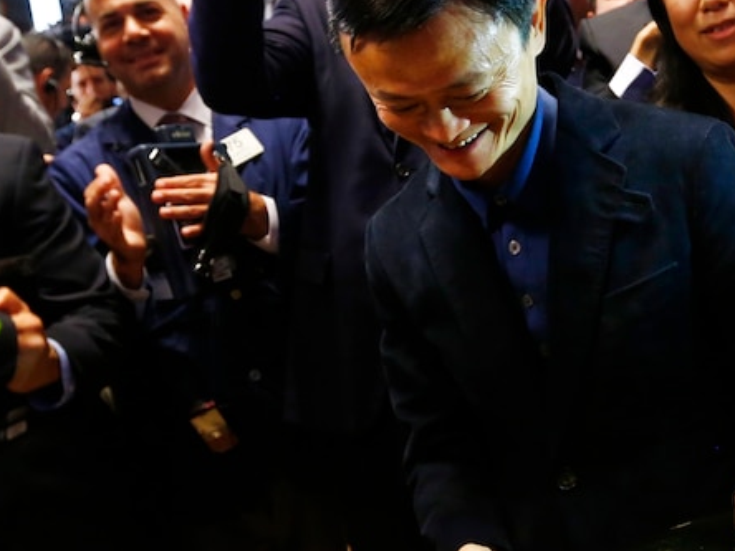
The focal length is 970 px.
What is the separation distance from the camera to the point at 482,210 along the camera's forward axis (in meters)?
1.19

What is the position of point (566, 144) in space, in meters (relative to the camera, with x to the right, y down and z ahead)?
(0.24, -0.16, 1.16)

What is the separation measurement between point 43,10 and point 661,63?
19.9 ft

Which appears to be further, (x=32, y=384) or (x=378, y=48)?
(x=32, y=384)

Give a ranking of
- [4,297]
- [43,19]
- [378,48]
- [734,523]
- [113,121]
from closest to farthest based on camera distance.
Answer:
[734,523]
[378,48]
[4,297]
[113,121]
[43,19]

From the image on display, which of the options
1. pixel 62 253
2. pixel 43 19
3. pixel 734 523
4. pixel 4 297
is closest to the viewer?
pixel 734 523

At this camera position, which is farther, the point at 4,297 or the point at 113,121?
the point at 113,121

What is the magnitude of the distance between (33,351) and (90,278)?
1.22 ft

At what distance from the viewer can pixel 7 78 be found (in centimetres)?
269

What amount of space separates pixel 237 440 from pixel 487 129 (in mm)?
1166

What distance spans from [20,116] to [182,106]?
0.55 meters

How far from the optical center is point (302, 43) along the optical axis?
1.97 meters

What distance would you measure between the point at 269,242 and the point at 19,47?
4.59 ft

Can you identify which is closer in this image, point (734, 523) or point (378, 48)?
point (734, 523)

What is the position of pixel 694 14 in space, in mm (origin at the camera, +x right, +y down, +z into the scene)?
(551, -442, 1648)

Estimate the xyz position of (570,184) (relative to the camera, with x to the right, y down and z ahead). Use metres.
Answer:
(0.24, -0.11, 1.14)

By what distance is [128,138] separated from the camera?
2299 millimetres

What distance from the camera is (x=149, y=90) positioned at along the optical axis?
7.95ft

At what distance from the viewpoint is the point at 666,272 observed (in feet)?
3.63

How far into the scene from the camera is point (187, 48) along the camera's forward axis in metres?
2.48

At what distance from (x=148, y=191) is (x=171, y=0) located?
2.55ft

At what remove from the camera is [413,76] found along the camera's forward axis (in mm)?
1052

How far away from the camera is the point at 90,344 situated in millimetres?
1822
